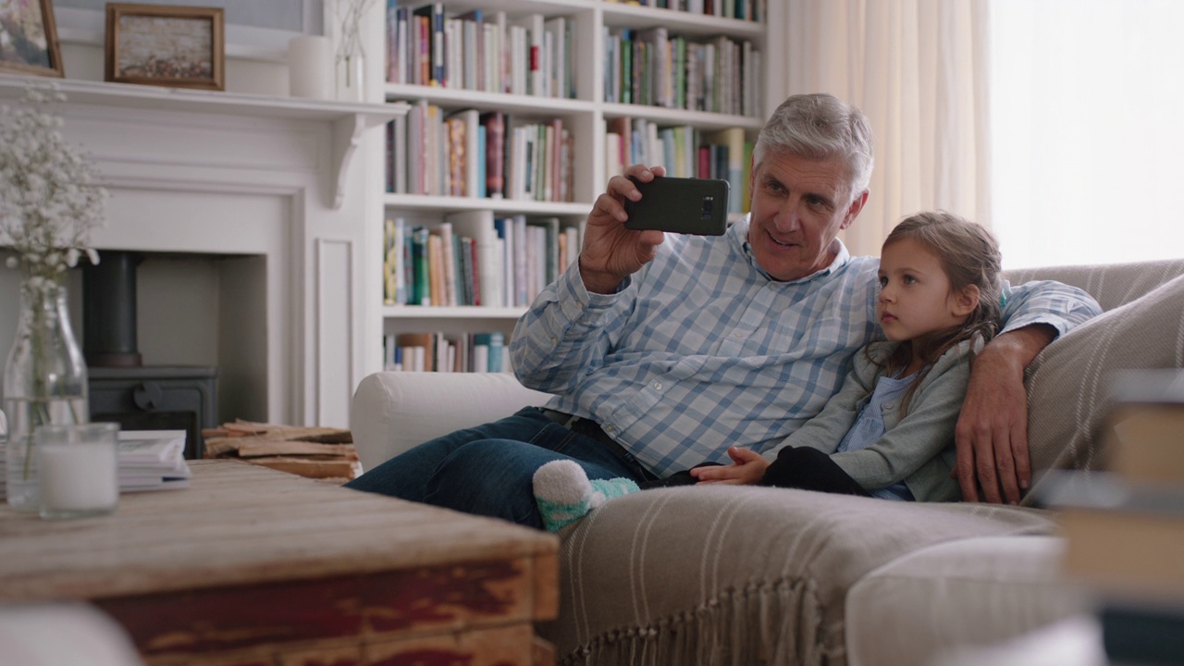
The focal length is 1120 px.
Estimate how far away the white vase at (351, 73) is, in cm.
299.8
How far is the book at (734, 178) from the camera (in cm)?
365.0
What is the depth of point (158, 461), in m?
1.19
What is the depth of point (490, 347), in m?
3.36
